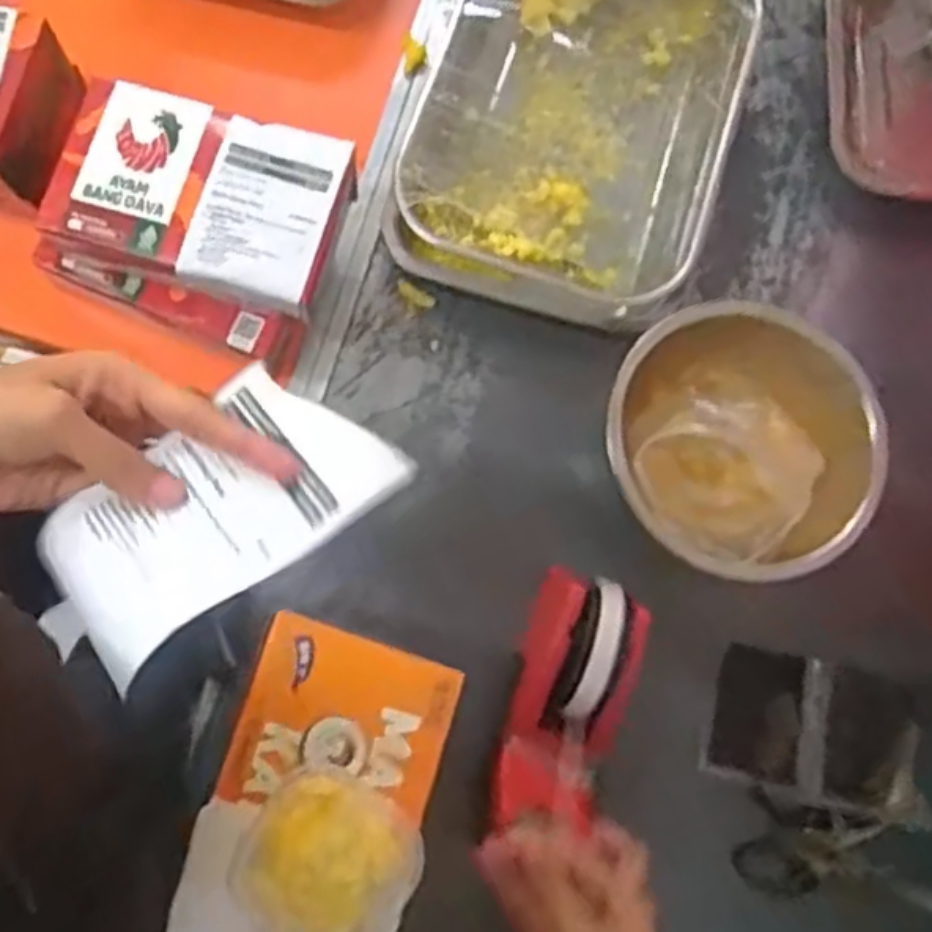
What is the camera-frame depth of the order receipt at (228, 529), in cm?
36.5
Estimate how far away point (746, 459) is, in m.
0.568
